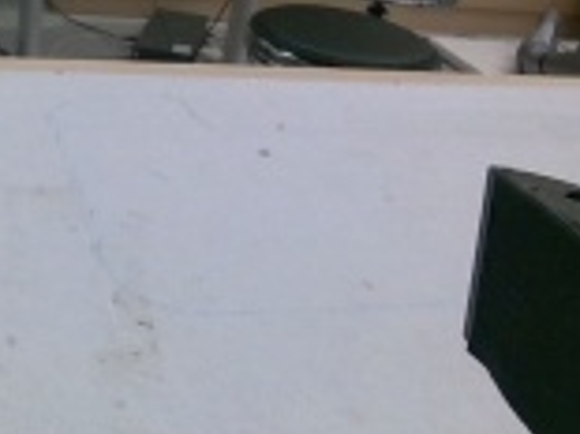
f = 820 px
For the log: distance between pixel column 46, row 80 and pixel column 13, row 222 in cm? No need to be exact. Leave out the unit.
14

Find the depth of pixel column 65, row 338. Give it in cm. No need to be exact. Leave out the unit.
23

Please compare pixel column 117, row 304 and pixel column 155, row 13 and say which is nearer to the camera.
pixel column 117, row 304

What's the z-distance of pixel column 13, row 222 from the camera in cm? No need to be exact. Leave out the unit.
28

